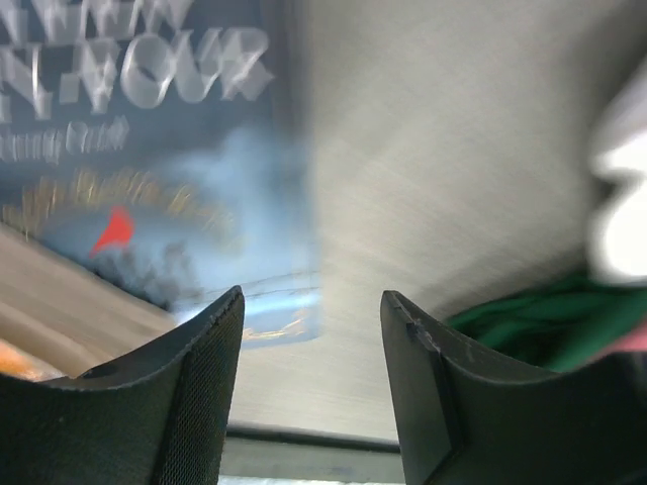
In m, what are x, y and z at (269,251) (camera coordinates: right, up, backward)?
(-0.030, -0.003, -0.214)

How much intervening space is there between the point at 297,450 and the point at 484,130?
39.3cm

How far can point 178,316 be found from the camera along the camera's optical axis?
0.231 m

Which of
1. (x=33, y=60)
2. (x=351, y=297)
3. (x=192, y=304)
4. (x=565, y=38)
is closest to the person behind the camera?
(x=33, y=60)

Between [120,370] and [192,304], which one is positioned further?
[192,304]

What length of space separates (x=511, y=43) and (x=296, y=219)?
0.119 m

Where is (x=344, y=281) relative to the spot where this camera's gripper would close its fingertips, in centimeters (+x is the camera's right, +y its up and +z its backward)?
(1.5, -0.4, -9.3)

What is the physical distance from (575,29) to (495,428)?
0.543 ft

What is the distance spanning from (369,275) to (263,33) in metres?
0.148

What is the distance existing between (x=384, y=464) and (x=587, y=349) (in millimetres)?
392

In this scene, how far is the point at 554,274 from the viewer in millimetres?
274

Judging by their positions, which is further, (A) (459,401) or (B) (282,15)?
(B) (282,15)

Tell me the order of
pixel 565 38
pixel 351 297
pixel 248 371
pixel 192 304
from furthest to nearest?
pixel 248 371, pixel 351 297, pixel 192 304, pixel 565 38

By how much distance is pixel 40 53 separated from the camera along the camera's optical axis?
10.5 centimetres

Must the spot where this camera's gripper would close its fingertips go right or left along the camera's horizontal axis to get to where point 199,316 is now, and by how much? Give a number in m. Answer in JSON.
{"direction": "left", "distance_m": 0.033}

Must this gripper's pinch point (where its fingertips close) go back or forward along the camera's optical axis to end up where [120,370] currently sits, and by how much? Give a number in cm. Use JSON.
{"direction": "back", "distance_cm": 7.4}

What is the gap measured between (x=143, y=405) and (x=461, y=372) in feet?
0.179

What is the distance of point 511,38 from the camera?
0.502ft

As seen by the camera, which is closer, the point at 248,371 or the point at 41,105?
the point at 41,105

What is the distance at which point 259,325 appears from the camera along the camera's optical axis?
0.858 ft

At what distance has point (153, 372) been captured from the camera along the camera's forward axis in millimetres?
74

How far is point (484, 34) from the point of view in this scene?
15.0 cm

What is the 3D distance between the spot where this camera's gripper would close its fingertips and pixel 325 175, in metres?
0.062

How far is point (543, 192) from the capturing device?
0.215 meters

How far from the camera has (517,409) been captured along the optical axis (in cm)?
5.1

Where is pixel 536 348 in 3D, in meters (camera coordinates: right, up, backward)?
(0.134, -0.065, -0.249)

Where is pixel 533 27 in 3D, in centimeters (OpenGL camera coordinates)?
(8.0, 8.4, -15.1)
